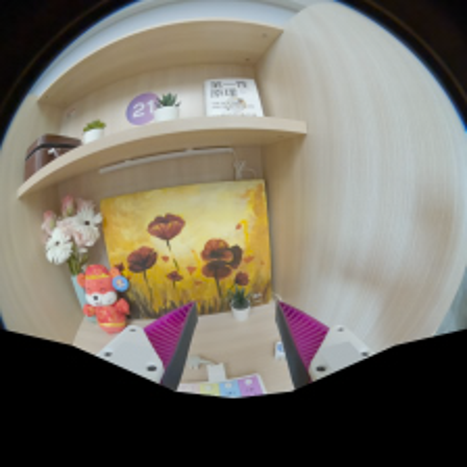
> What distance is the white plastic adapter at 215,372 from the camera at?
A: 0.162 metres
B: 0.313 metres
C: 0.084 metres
B
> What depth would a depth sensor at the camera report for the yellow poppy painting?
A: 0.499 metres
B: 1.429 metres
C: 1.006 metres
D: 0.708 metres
A
